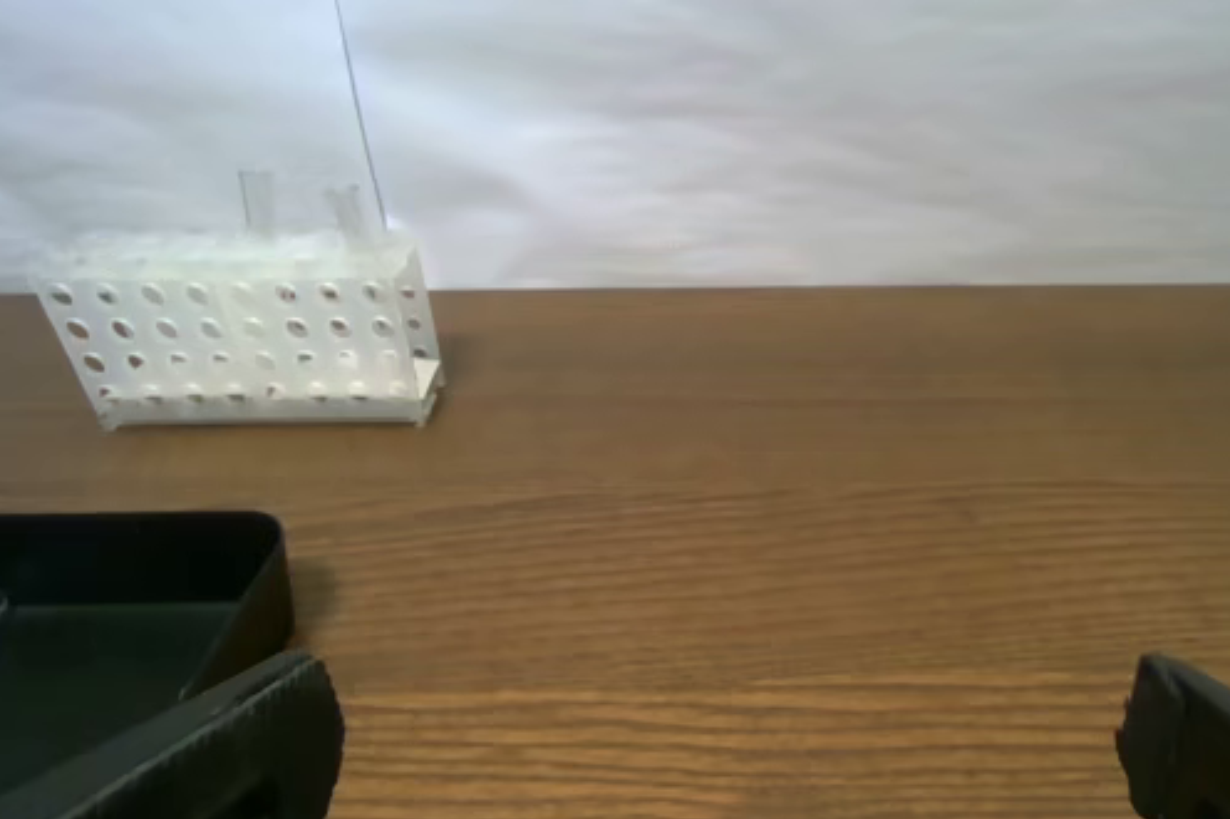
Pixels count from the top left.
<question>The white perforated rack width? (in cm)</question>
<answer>9.9 centimetres</answer>
